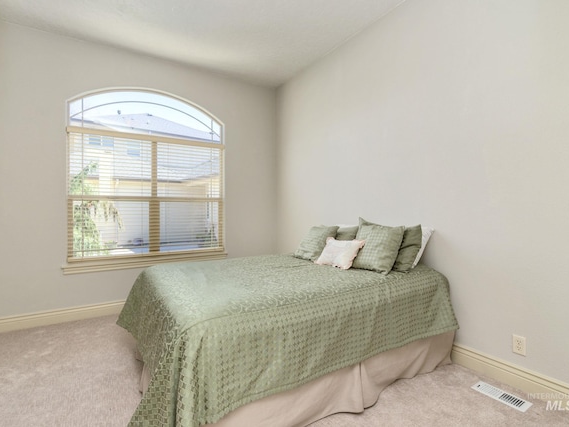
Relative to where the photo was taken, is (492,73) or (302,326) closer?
(302,326)

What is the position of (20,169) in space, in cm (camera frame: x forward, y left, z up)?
(308, 242, 40)

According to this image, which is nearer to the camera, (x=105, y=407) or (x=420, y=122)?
(x=105, y=407)

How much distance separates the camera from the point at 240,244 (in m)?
4.32

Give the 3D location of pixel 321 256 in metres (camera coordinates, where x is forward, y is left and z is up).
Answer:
(2.84, -0.30, -0.36)

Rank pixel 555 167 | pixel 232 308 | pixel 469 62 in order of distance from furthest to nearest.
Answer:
pixel 469 62 → pixel 555 167 → pixel 232 308

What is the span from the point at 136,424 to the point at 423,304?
6.06ft

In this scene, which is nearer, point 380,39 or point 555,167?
point 555,167

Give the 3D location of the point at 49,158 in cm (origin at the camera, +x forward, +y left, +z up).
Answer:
(320, 223, 52)

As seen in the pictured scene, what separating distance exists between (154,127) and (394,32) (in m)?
2.57

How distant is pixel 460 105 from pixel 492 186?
2.07 ft

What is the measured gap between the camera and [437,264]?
2636 mm

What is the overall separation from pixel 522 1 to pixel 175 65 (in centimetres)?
318

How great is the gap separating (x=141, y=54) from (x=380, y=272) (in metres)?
3.25

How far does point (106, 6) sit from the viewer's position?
2809 millimetres

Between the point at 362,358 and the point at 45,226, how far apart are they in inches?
120

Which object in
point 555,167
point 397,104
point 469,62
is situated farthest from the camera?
point 397,104

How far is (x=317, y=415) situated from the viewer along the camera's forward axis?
191 centimetres

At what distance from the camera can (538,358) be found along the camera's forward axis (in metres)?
2.13

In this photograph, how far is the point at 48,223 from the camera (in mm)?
3202

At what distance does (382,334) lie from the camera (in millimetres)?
2123

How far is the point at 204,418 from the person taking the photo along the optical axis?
1.50 m

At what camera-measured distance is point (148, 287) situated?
232 centimetres
